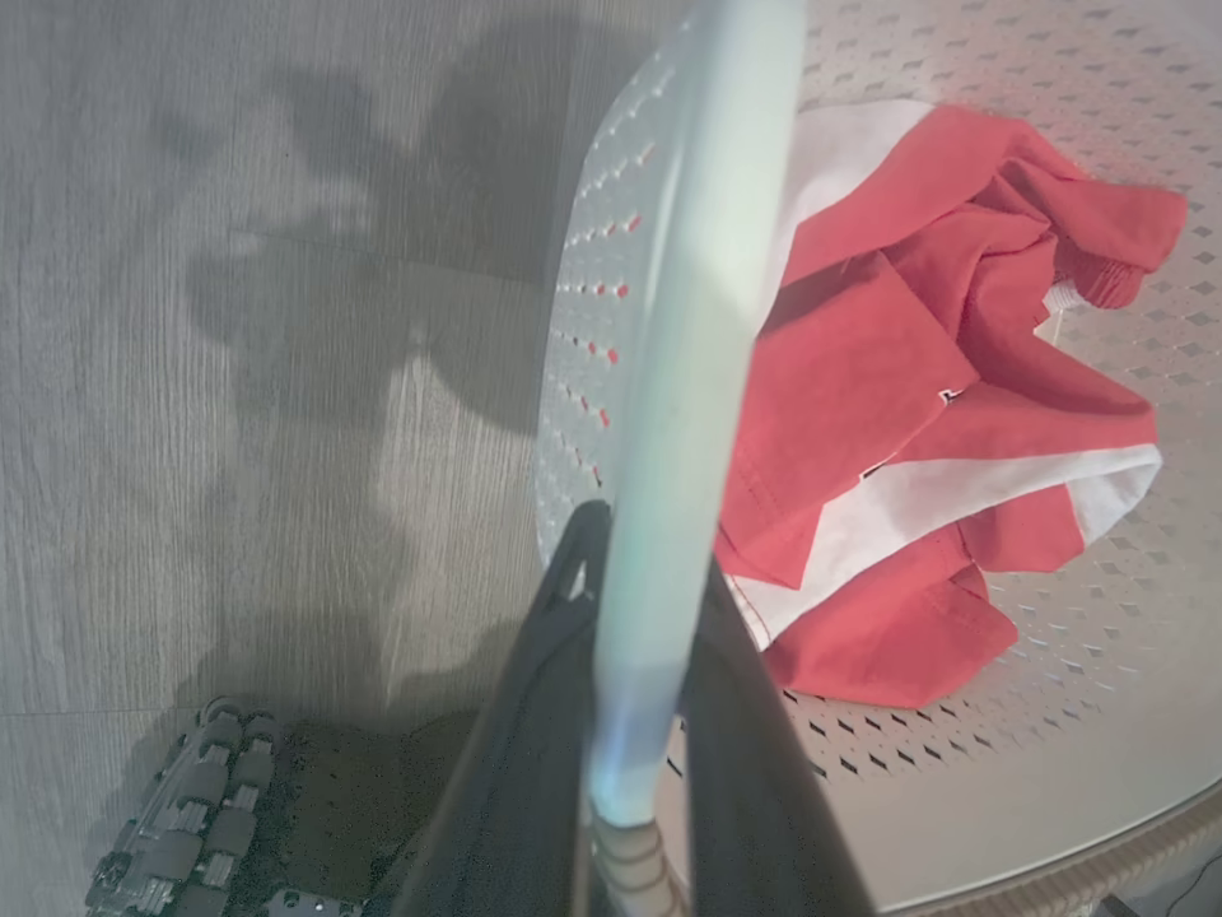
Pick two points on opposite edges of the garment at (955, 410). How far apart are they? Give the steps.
Real size ≈ 19.7 cm
Endpoints: (897, 704), (1013, 121)
Apparent size = √((1013 - 897)² + (704 - 121)²) = 594 px
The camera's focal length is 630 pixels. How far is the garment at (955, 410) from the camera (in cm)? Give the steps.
Distance from the camera = focal length × real size / apparent size = 630 × 19.7 / 594 = 20.9 cm
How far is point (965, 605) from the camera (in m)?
0.23
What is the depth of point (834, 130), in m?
0.18
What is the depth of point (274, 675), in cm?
41.9
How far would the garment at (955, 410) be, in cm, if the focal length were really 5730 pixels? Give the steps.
Distance from the camera = focal length × real size / apparent size = 5730 × 19.7 / 594 = 190.0 cm
